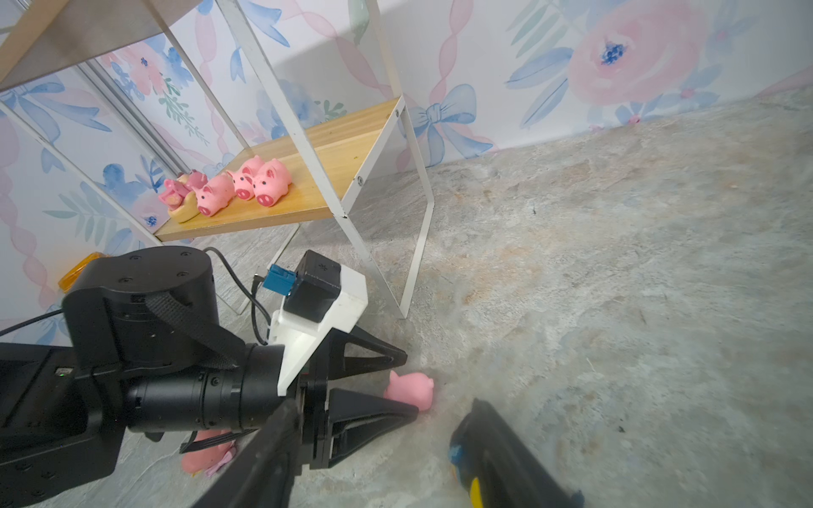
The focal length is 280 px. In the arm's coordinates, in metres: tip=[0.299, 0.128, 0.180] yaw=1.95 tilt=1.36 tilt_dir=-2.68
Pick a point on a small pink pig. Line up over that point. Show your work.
Small pink pig: at (410, 388)
Where the gripper would land: below the image
Gap right in the image ~ -0.034 m
Gap up in the image ~ 0.078 m
Image right, in the arm's axes = (cos(yaw), sin(yaw)) = (cos(1.95), sin(1.95)) = (-0.370, 0.929)
Image up, in the arm's axes = (-sin(yaw), cos(yaw)) = (-0.929, -0.370)
Move = gap right * image right + gap up * image up = -0.034 * (-0.370, 0.929) + 0.078 * (-0.929, -0.370) = (-0.060, -0.060) m
Goal = tip + move = (0.299, 0.128) + (-0.060, -0.060) = (0.239, 0.068) m
Length of the move = sqrt((-0.060)**2 + (-0.060)**2) = 0.085 m
Lined up before moving (within 0.02 m)? 0.085 >= 0.02, so no
